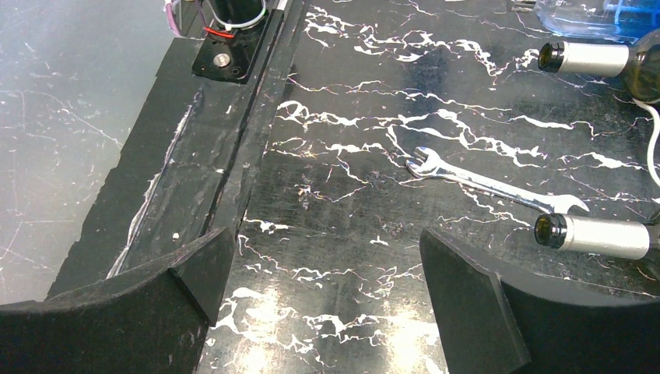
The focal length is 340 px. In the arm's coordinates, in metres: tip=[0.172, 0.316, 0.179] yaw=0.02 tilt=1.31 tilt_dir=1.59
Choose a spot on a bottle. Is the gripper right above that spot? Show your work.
Bottle: pixel (608, 60)
Spot straight below the gripper: (329, 290)
Offset right in the picture ≈ 0.267 m
Offset up in the picture ≈ 0.196 m
Picture right, in the arm's axes = (cos(yaw), sin(yaw)) = (cos(0.02), sin(0.02)) = (1.000, 0.020)
Picture up, in the arm's axes = (-sin(yaw), cos(yaw)) = (-0.020, 1.000)
Move = offset right · picture right + offset up · picture up = 0.267 · (1.000, 0.020) + 0.196 · (-0.020, 1.000) = (0.263, 0.201) m
Goal = tip + move = (0.172, 0.316) + (0.263, 0.201) = (0.435, 0.517) m
Distance to move = √(0.263² + 0.201²) = 0.331 m
Lined up (within 0.02 m)? 0.331 ≥ 0.02, so no
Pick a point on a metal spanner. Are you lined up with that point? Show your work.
Metal spanner: pixel (433, 167)
Spot straight below the gripper: (329, 290)
Offset right in the picture ≈ 0.105 m
Offset up in the picture ≈ 0.116 m
Picture right, in the arm's axes = (cos(yaw), sin(yaw)) = (cos(0.02), sin(0.02)) = (1.000, 0.020)
Picture up, in the arm's axes = (-sin(yaw), cos(yaw)) = (-0.020, 1.000)
Move = offset right · picture right + offset up · picture up = 0.105 · (1.000, 0.020) + 0.116 · (-0.020, 1.000) = (0.103, 0.118) m
Goal = tip + move = (0.172, 0.316) + (0.103, 0.118) = (0.275, 0.434) m
Distance to move = √(0.103² + 0.118²) = 0.157 m
Lined up (within 0.02 m)? 0.157 ≥ 0.02, so no
